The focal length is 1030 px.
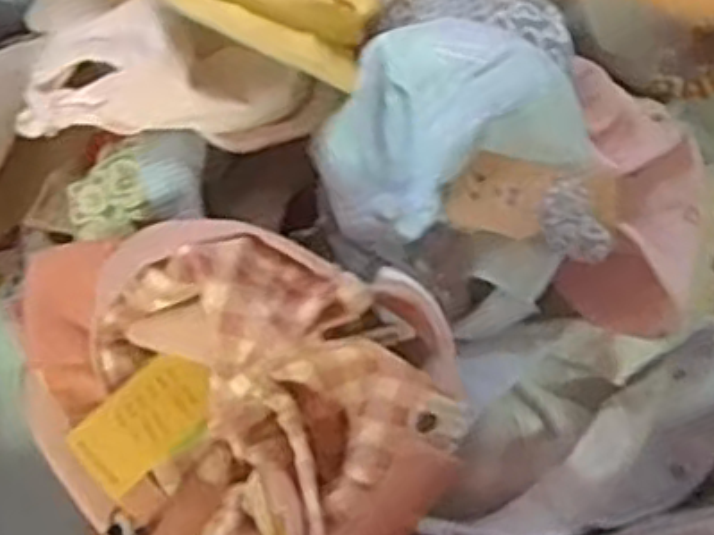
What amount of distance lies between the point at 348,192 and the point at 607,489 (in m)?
0.20

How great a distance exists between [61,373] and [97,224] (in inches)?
4.49

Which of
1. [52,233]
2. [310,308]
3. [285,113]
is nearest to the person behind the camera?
[310,308]

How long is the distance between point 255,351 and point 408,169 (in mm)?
145

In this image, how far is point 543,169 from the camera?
52.8 cm

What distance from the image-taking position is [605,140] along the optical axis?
0.55 m

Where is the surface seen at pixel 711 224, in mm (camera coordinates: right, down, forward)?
(200, -25, 568)

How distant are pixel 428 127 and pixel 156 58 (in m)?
0.15

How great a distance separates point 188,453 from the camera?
48.5 centimetres

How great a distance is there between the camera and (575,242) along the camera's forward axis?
1.652 feet

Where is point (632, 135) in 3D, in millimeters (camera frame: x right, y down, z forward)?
(150, -72, 546)

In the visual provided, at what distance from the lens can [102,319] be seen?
1.529 feet

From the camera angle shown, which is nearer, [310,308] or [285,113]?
[310,308]

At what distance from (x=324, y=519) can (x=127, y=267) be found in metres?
0.14

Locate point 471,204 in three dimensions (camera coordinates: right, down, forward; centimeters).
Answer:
(5.9, -3.3, 52.0)

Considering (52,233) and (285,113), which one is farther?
(52,233)

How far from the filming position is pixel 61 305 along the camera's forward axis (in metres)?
0.49

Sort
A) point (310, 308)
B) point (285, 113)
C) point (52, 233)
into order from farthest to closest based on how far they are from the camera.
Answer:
1. point (52, 233)
2. point (285, 113)
3. point (310, 308)

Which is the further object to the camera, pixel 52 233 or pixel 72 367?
pixel 52 233

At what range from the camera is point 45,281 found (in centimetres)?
49.1

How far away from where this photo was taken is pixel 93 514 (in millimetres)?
492

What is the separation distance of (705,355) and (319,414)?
0.724 ft

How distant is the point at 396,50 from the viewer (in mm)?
550
